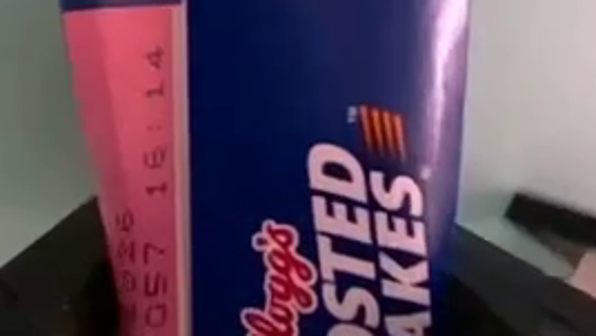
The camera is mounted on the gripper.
the point at column 388, row 10 range from camera = 2.7in
the point at column 130, row 225 observed depth = 2.9in
d(the point at column 388, row 10, the point at column 592, row 203) = 9.5in
viewer distance to the point at column 592, row 203 = 11.3in
range to the point at column 132, row 250 = 2.9in
depth at the point at column 267, row 299 = 2.9in
